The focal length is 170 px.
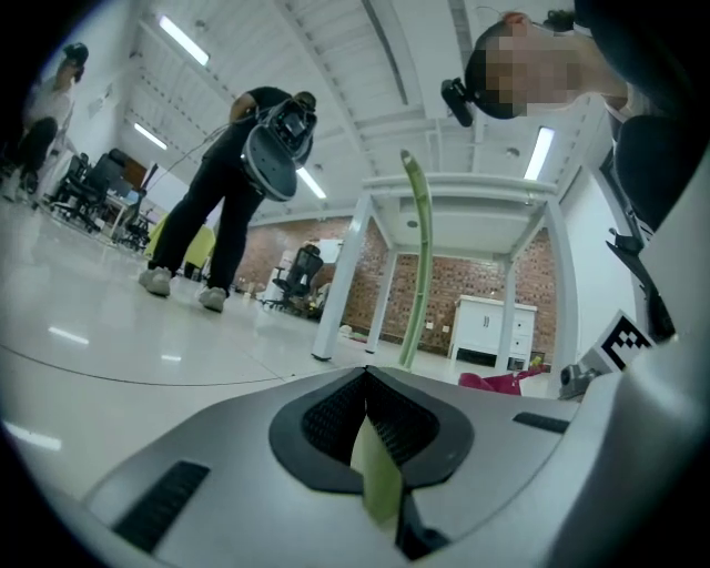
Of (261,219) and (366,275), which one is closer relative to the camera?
(366,275)

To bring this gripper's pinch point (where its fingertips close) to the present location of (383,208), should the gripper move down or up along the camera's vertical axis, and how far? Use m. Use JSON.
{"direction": "up", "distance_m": 0.436}

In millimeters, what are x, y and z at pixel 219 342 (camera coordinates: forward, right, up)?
(356, -382, -156)

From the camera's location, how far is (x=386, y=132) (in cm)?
207.2

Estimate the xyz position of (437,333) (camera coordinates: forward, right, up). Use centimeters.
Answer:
(232.5, 112.1, -73.7)

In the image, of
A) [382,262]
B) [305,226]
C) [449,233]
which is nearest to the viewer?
[449,233]

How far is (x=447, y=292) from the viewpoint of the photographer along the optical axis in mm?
2463

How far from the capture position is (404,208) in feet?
2.164

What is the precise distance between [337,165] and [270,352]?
3.537 m

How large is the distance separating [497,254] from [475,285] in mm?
1777

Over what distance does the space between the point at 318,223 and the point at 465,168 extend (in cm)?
340.7

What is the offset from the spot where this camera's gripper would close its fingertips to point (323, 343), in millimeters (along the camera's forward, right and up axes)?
(420, -136, -144)

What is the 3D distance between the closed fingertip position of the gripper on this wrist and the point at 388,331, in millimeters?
2618

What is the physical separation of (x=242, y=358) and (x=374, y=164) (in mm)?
3444

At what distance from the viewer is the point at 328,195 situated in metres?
3.857

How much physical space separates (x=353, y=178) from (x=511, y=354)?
13.051 ft

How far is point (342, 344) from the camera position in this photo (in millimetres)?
1006

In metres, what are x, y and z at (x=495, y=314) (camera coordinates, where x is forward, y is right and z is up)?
(1.708, 1.610, -0.371)

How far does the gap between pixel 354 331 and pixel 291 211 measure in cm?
426.8

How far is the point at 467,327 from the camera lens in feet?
5.904

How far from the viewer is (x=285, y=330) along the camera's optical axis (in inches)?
36.44

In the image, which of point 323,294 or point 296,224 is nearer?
point 323,294

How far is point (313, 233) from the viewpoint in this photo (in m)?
4.027

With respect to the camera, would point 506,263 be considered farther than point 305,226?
No

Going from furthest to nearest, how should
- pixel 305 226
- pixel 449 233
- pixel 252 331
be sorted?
pixel 305 226
pixel 449 233
pixel 252 331

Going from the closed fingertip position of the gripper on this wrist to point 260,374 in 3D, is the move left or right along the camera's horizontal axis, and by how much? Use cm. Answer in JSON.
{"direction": "left", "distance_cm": 21.9}

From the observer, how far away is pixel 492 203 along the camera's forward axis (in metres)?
0.505
